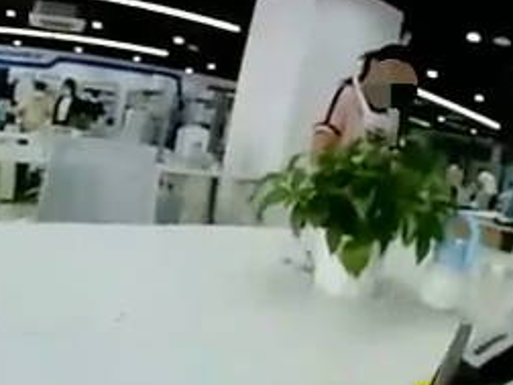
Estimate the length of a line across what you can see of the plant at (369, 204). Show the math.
Real size ~ 32.6 cm
Opposite edges: (291, 225), (447, 184)
Size in the image = sqrt((447 - 291)**2 + (225 - 184)**2) = 161 px
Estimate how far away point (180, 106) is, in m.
5.03
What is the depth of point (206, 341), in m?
0.58
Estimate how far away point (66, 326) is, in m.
0.51
